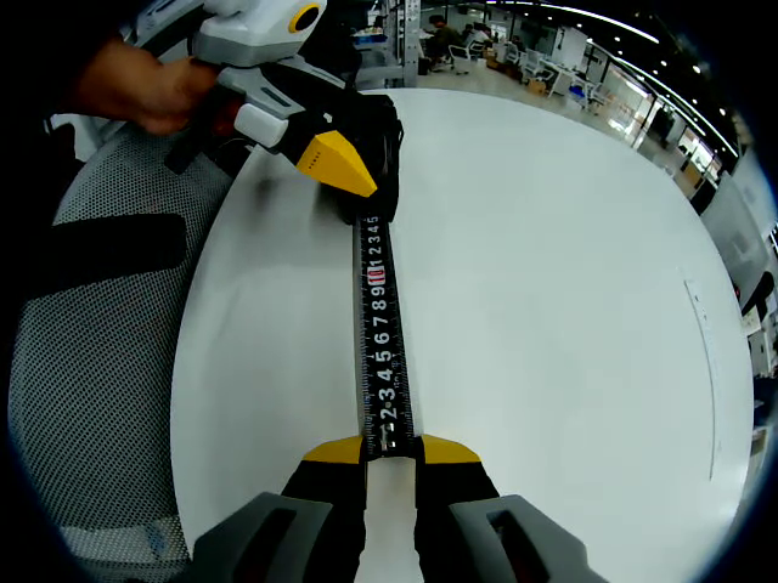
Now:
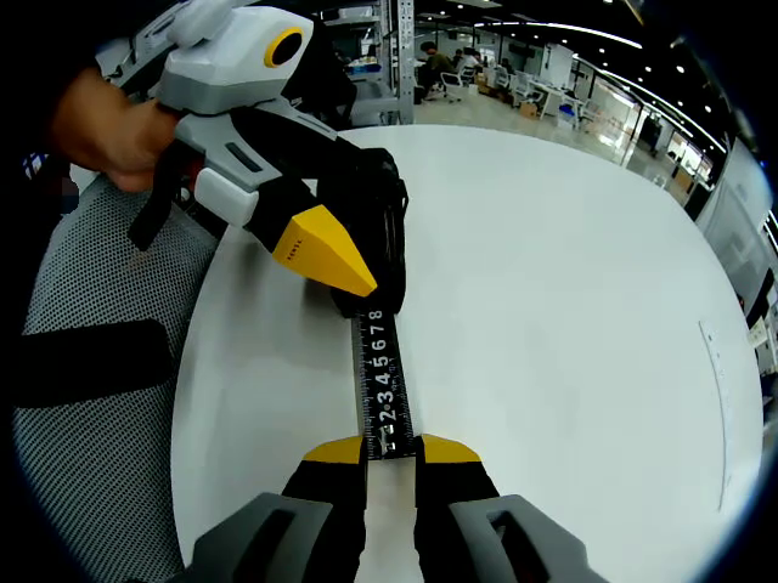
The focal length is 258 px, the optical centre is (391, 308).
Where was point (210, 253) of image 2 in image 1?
[226, 189]
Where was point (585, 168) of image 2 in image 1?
[580, 137]
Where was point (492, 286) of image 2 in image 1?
[478, 213]
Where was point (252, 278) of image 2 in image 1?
[263, 206]
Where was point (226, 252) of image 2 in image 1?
[240, 187]
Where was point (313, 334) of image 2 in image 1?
[318, 244]
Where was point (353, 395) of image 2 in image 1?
[351, 290]
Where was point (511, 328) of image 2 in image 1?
[494, 246]
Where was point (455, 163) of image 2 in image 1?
[452, 120]
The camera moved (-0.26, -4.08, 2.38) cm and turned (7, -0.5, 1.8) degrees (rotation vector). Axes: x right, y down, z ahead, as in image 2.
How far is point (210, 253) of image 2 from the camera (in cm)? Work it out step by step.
Same point in image 1: (226, 189)
Lens distortion: too large to triangulate
Estimated depth ≈ 22.4 cm
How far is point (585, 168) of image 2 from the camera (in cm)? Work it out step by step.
Same point in image 1: (580, 137)
Lens distortion: too large to triangulate
Estimated depth ≈ 31.6 cm
